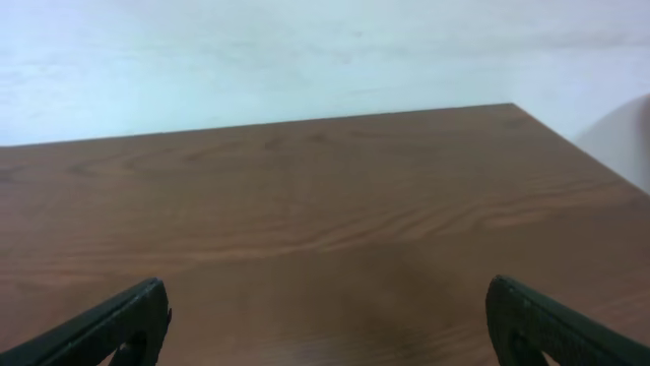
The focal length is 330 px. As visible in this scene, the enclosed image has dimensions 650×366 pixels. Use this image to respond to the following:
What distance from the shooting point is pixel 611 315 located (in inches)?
13.19

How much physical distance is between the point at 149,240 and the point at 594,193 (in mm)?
633

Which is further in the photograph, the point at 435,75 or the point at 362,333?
the point at 435,75

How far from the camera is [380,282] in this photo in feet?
1.214

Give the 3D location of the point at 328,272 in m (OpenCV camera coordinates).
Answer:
(0.007, 0.105, 0.381)

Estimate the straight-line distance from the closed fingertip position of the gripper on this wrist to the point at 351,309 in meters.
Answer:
0.271

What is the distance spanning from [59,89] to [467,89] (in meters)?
0.806

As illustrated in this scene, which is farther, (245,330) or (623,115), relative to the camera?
(623,115)

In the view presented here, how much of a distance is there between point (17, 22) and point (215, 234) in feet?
1.656

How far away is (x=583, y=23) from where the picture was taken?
65.7cm

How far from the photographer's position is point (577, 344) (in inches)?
2.40

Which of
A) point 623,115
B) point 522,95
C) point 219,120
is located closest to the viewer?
point 219,120

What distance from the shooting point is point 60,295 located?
361 millimetres

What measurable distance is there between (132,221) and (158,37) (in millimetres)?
332

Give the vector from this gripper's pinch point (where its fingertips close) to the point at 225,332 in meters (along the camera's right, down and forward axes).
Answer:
(-0.096, 0.116, 0.232)

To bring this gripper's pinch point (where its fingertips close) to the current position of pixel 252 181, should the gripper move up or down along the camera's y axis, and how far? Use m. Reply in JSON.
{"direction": "up", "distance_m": 0.035}

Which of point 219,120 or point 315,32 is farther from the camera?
point 219,120

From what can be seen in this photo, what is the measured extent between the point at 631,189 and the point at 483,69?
33.7cm

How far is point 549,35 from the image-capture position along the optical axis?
0.661 meters

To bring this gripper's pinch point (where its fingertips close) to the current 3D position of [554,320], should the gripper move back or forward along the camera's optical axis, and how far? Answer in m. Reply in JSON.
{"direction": "back", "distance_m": 0.027}

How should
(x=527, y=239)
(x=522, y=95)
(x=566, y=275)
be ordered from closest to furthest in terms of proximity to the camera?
(x=566, y=275) → (x=527, y=239) → (x=522, y=95)

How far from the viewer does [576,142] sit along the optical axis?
0.831m

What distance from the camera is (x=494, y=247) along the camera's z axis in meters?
0.407

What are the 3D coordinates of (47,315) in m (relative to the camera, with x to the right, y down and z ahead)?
(-0.289, 0.141, 0.343)

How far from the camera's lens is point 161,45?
582 mm

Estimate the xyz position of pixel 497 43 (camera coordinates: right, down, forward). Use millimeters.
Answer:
(351, -278, 656)

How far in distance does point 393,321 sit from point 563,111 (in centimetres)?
73.0
